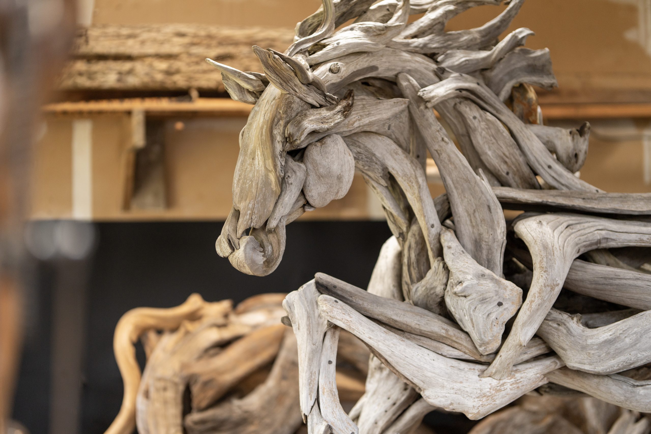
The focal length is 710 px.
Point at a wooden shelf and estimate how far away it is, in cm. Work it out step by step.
Pixel: (152, 107)
Edges: (43, 107), (252, 107)
Size in pixels = 252 − 43 = 209 px
Physical size ≈ 64.4 cm
Distance from the camera = focal length × physical size / size in pixels = 710 × 64.4 / 209 = 218.8 cm
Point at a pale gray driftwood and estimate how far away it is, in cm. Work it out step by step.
Pixel: (439, 369)
Edges: (320, 310), (517, 396)
Size in pixels = √((517 − 320)² + (396 − 310)²) = 215 px
Physical size ≈ 39.6 cm
Distance from the camera = focal length × physical size / size in pixels = 710 × 39.6 / 215 = 130.8 cm
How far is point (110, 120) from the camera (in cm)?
221.6
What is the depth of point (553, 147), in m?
1.506
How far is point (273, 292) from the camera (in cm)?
239.3
